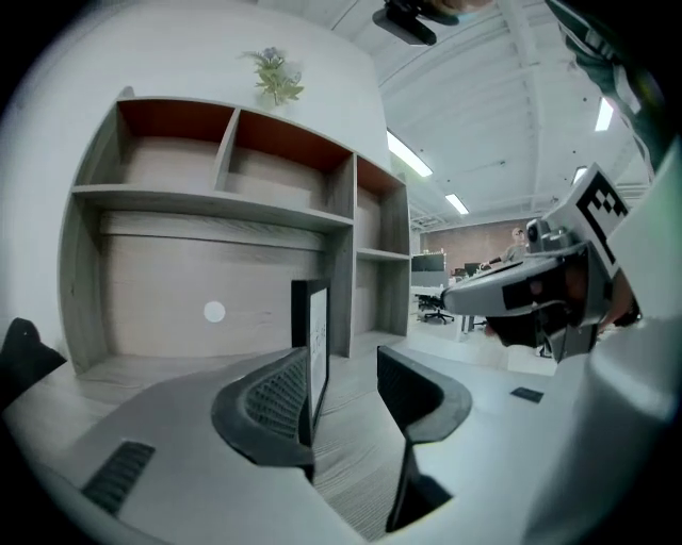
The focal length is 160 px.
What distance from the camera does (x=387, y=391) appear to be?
0.301 feet

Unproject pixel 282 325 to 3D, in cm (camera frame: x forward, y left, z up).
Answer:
(41.5, 15.9, -14.7)

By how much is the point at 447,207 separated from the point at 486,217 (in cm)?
140.6

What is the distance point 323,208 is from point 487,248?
5608mm

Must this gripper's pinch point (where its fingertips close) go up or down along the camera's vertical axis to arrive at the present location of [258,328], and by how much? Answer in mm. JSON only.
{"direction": "down", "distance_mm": 93}

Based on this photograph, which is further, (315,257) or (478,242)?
(478,242)

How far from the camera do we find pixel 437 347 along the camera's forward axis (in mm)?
433

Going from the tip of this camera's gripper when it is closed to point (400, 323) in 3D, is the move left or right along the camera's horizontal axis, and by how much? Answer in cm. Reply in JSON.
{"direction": "right", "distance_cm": 21.0}

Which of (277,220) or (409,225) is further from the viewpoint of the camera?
(409,225)

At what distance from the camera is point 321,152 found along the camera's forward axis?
1.309 feet

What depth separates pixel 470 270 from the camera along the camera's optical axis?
3.709 metres

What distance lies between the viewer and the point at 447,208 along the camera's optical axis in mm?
4025

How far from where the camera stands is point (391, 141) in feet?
5.099

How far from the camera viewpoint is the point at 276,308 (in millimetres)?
406

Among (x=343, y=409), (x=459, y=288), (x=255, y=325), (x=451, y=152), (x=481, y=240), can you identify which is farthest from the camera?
(x=481, y=240)

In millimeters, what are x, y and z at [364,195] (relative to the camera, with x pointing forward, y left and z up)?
(602, -96, 307)

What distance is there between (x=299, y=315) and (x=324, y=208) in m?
0.434

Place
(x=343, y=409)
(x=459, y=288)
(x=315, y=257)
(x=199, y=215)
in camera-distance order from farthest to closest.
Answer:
1. (x=315, y=257)
2. (x=199, y=215)
3. (x=343, y=409)
4. (x=459, y=288)

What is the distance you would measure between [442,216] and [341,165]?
523.7cm

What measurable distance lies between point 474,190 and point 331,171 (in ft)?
14.153

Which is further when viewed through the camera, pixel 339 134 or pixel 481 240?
pixel 481 240

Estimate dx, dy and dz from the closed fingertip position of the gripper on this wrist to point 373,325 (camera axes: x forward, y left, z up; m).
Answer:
(0.504, -0.121, -0.159)

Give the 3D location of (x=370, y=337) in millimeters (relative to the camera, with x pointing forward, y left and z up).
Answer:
(525, -101, -228)

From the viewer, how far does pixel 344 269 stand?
1.355 feet

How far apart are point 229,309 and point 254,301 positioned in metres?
0.063

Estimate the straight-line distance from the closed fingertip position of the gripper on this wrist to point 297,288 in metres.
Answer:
0.068

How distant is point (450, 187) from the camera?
304.0cm
